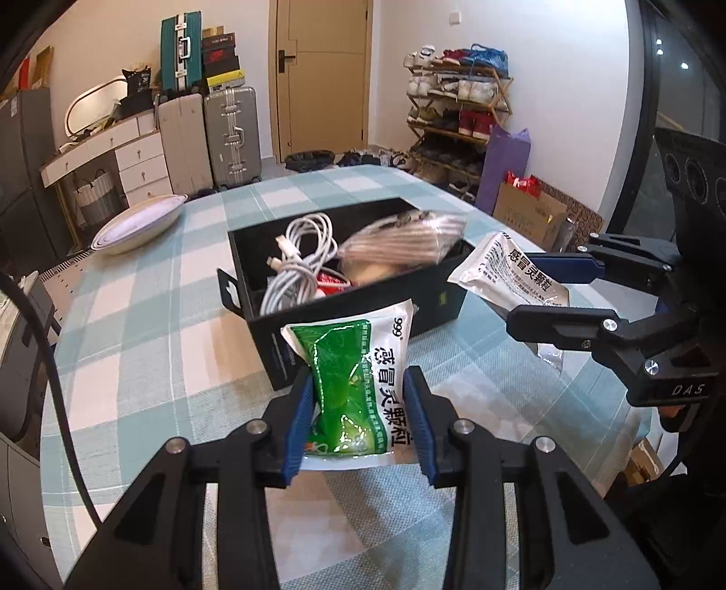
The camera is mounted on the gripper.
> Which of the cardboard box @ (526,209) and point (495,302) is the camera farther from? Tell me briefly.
I think the cardboard box @ (526,209).
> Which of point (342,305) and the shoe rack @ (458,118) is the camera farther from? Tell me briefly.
I think the shoe rack @ (458,118).
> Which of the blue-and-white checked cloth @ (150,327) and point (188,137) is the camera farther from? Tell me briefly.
I think point (188,137).
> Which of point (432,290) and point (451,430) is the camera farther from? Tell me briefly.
I think point (432,290).
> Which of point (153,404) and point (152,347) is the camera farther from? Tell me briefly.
I think point (152,347).
